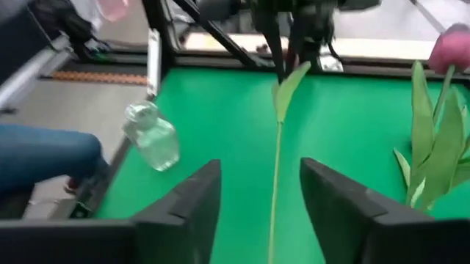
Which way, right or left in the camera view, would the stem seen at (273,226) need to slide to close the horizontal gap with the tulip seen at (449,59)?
right
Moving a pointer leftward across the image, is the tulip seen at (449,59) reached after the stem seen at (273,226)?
no
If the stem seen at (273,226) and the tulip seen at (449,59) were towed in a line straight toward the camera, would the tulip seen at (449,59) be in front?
yes
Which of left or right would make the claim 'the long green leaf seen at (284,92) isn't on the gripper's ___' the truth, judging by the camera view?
left
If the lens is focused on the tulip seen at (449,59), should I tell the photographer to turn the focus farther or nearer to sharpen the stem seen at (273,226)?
farther
